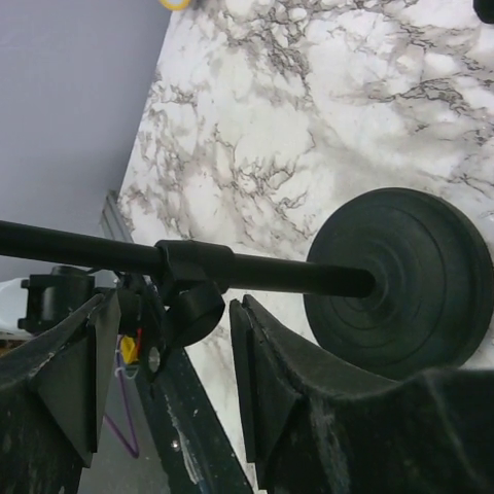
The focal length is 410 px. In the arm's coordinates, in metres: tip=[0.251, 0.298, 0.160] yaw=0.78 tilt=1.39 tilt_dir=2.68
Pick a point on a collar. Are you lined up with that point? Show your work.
Collar: pixel (189, 270)
Spot straight below the gripper: (176, 302)
Gap right in the picture: about 0.001 m
Gap up in the picture: about 0.013 m
Picture right, in the arm's axes = (cos(yaw), sin(yaw)) = (cos(0.78), sin(0.78)) = (0.711, 0.703)
Picture up, in the arm's axes = (-sin(yaw), cos(yaw)) = (-0.703, 0.711)
Move = gap right * picture right + gap up * picture up = 0.001 * (0.711, 0.703) + 0.013 * (-0.703, 0.711) = (-0.008, 0.010) m
Goal = tip + move = (0.251, 0.298) + (-0.008, 0.010) = (0.243, 0.308) m
Length of the move = sqrt((-0.008)^2 + 0.010^2) = 0.013 m
Lined up (within 0.02 m)? 0.013 < 0.02, so yes
